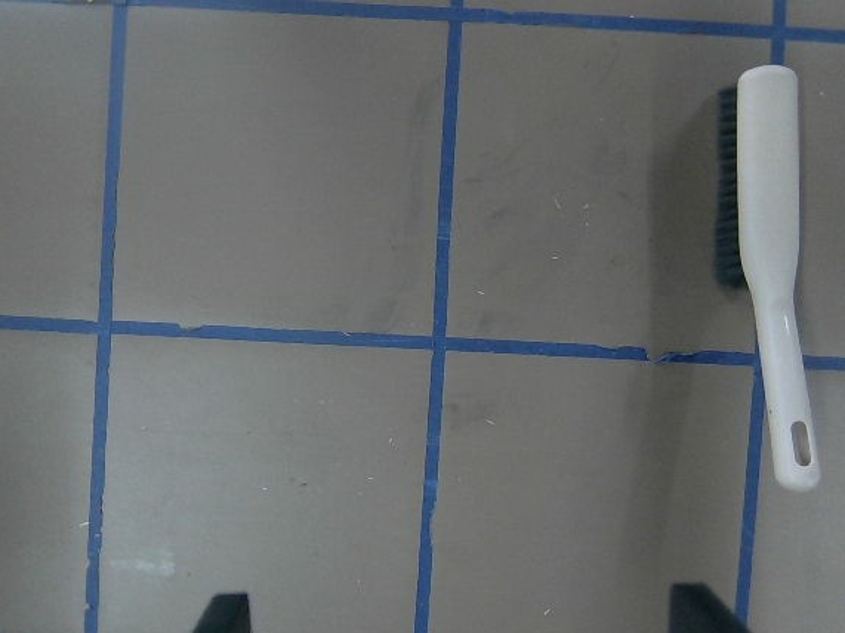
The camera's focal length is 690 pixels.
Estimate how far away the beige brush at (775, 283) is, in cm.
44.5
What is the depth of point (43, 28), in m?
0.490
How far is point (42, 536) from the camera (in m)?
0.505
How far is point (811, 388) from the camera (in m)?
0.505
